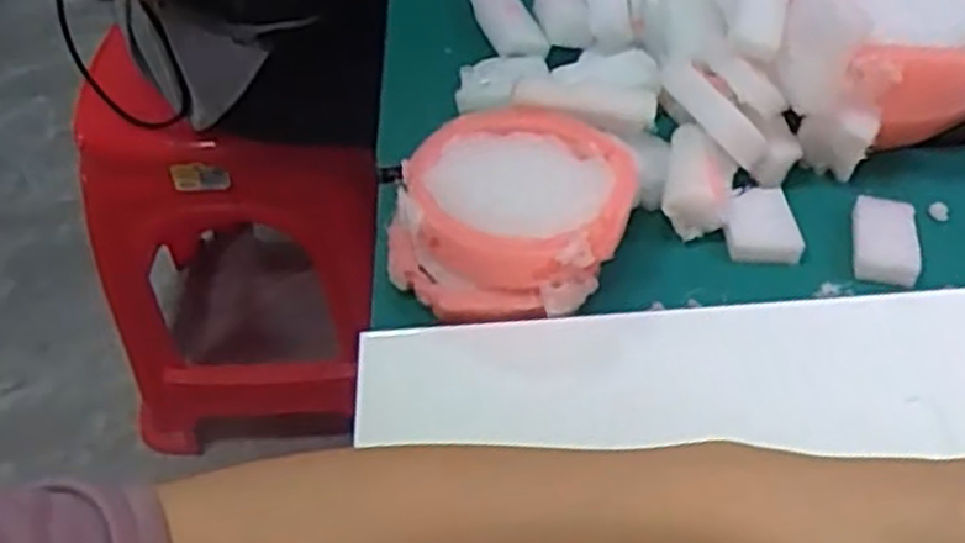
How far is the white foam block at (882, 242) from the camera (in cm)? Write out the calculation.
Opposite edges: (886, 199), (886, 285)
True size ≈ 4.0 cm
Size in the image = 285 - 199 = 86 px
Focal length ≈ 990 px
Distance from the camera = focal length * true size / size in the image = 990 * 4.0 / 86 = 46.0 cm
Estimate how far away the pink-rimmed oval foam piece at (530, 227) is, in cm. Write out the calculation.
Opposite edges: (394, 213), (631, 213)
True size ≈ 10.7 cm
Size in the image = 631 - 394 = 237 px
Distance from the camera = focal length * true size / size in the image = 990 * 10.7 / 237 = 44.7 cm
